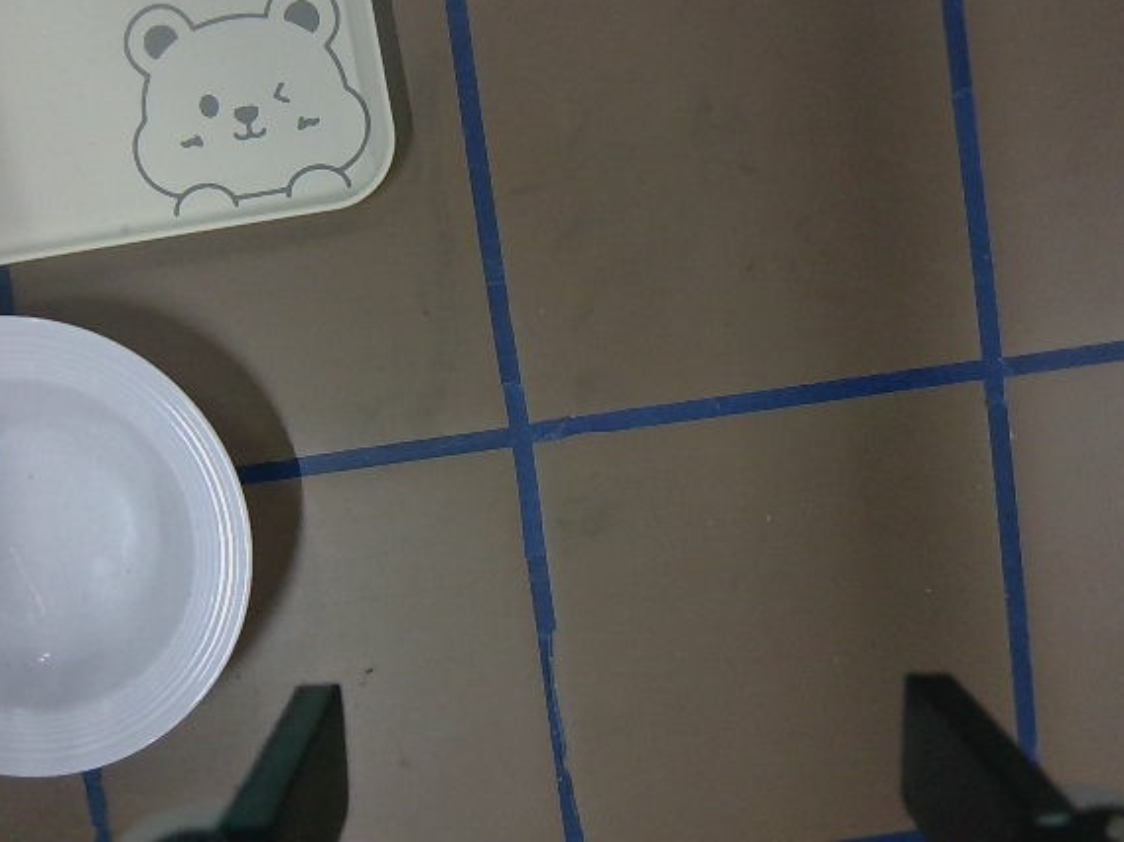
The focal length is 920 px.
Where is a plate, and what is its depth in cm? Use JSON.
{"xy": [64, 547], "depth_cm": 46.4}
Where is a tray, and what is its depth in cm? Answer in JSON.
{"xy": [131, 73], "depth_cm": 44.5}
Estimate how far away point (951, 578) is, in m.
0.47
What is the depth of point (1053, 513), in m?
0.46
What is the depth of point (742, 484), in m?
0.46
